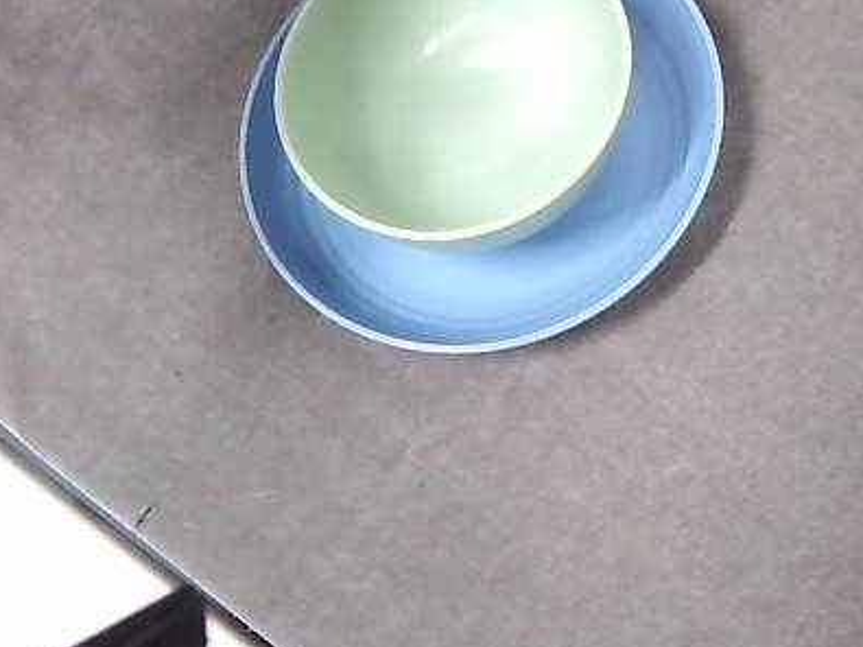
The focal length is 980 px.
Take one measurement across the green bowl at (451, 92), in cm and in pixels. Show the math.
Real size ≈ 13.8 cm
Opposite edges: (278, 79), (628, 79)
Size in the image = 628 - 278 = 350 px
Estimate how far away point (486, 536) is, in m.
0.39
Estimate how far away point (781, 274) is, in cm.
40.5
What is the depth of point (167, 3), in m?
0.49
